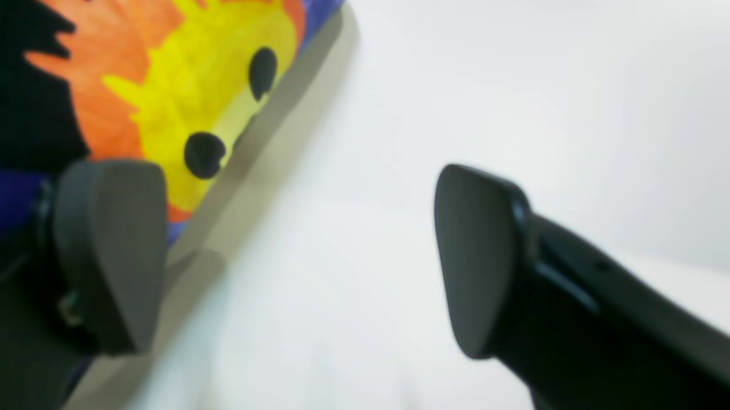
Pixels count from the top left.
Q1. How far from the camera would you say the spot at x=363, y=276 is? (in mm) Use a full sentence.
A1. Measured from the camera, the spot at x=363, y=276 is 192 mm away.

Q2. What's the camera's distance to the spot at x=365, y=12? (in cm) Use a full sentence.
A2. Relative to the camera, the spot at x=365, y=12 sits at a depth of 20.4 cm.

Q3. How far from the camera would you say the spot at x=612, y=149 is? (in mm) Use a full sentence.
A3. The z-distance from the camera to the spot at x=612, y=149 is 229 mm.

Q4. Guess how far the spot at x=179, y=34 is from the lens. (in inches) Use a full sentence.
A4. Measured from the camera, the spot at x=179, y=34 is 4.6 in away.

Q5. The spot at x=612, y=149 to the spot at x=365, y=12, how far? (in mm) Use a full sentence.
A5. The segment joining the spot at x=612, y=149 and the spot at x=365, y=12 has a length of 128 mm.

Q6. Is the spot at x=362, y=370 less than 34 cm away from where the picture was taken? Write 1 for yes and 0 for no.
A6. 1

